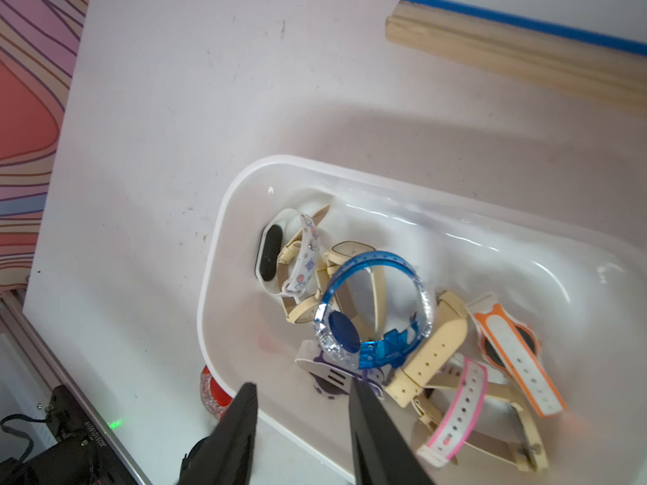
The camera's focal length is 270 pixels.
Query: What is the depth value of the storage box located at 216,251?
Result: 201 mm
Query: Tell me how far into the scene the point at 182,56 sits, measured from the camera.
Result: 284 mm
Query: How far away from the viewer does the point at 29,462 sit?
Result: 306 mm
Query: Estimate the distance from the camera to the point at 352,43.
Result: 219 mm
